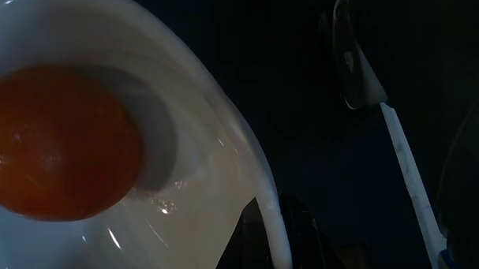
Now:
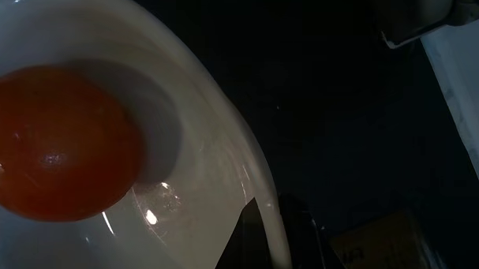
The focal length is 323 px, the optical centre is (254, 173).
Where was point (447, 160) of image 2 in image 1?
[393, 205]
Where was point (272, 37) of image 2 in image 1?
[250, 79]
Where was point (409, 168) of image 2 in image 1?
[362, 209]
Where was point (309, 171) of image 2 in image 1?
hidden
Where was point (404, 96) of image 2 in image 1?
[361, 145]
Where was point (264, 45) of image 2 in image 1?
[242, 85]
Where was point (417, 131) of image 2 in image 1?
[370, 177]
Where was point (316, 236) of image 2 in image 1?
on the gripper
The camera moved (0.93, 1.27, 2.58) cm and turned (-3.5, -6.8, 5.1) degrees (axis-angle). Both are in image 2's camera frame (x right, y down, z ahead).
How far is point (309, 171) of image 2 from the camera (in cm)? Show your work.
In image 1: hidden, so can't triangulate
Estimated depth ≈ 40.7 cm
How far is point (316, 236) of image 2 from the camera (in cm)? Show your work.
In image 1: it moves with the camera, so can't triangulate
Estimated depth ≈ 7.3 cm
